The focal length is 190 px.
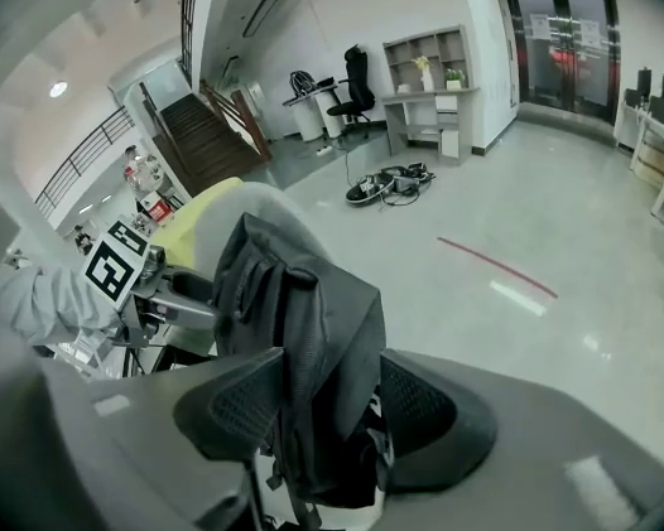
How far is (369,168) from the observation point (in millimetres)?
2047

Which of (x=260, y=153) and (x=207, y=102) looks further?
(x=207, y=102)

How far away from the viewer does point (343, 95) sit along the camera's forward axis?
2142 mm

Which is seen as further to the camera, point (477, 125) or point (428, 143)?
point (428, 143)

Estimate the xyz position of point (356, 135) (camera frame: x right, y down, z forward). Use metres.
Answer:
(0.333, -1.745, 2.229)

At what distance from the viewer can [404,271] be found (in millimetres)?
1037

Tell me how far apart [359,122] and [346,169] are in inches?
47.49

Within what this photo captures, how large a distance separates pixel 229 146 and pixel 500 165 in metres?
4.310

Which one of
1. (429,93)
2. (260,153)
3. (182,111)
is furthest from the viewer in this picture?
(182,111)

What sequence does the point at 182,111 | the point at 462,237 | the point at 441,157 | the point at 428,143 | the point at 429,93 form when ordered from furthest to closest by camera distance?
the point at 182,111
the point at 428,143
the point at 441,157
the point at 429,93
the point at 462,237

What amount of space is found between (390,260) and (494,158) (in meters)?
1.758

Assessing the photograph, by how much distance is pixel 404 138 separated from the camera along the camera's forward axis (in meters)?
2.049

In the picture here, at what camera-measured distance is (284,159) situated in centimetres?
254.9

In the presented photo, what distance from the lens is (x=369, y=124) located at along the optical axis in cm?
233.5

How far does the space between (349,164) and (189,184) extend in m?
2.502

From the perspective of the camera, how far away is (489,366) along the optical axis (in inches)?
23.42

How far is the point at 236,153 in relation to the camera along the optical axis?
3.057 meters

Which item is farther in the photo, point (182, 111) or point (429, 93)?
point (182, 111)

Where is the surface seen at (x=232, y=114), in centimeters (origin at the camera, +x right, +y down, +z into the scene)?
(-199.2, -300.8, 290.4)

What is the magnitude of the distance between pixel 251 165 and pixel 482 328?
369.6cm

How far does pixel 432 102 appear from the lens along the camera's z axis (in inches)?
59.61

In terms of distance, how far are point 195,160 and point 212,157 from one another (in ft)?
1.268

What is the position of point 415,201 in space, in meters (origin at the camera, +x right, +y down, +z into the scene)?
(0.673, -0.511, 1.399)
